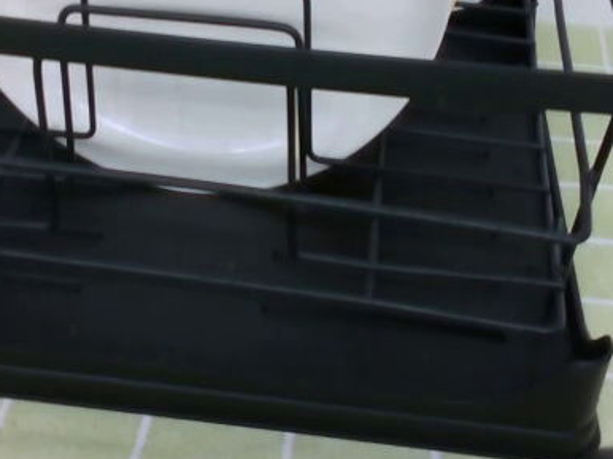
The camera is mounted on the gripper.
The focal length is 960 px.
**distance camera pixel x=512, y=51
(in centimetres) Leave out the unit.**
48.5

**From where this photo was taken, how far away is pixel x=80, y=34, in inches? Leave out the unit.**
9.6

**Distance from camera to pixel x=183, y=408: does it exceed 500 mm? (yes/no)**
no

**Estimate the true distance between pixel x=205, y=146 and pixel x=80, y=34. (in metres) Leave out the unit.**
0.161

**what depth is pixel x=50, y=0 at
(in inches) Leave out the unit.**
14.2

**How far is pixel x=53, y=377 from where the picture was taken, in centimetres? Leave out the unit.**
32.6

